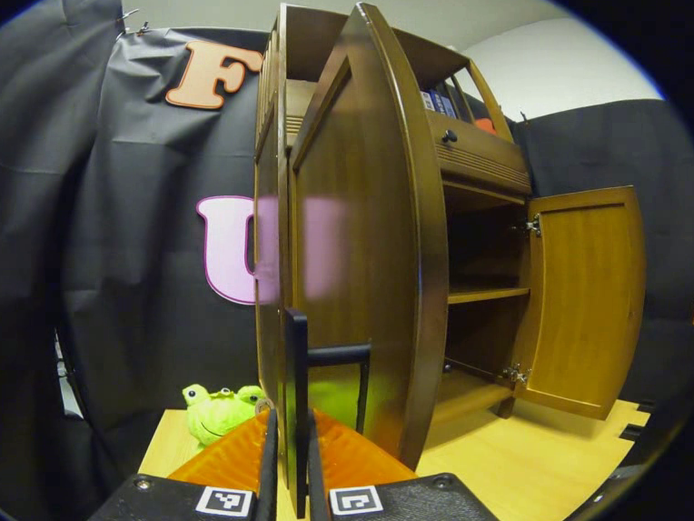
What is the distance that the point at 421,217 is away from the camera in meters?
0.115

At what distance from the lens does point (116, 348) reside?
0.425m

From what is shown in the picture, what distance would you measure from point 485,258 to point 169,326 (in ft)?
2.598

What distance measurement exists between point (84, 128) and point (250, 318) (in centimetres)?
63.5

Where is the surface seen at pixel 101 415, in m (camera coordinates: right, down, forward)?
(-0.501, 0.371, 0.361)

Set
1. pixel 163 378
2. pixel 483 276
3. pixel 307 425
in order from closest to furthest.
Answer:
1. pixel 307 425
2. pixel 163 378
3. pixel 483 276

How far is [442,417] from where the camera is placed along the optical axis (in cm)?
48.9

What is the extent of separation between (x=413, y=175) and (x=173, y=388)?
73.6 cm

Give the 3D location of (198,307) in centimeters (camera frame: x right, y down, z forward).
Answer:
(-34.5, 12.4, 60.7)

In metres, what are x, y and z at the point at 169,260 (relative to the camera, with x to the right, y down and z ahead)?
(-0.392, -0.006, 0.560)

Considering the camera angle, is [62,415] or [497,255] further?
[497,255]

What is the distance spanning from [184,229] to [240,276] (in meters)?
0.186

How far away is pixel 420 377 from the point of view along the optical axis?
0.360 feet

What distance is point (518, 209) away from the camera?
1.891 ft

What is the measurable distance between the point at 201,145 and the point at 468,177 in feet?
1.988

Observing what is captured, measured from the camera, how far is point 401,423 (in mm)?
109

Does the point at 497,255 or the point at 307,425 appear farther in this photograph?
the point at 497,255

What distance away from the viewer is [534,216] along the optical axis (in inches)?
20.95

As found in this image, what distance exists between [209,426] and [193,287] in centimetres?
37.5

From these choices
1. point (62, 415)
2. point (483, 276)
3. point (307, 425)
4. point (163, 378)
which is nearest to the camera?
point (307, 425)

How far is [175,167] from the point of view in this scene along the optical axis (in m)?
0.560

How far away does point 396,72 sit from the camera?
0.120 meters

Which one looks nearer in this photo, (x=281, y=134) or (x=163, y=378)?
(x=281, y=134)
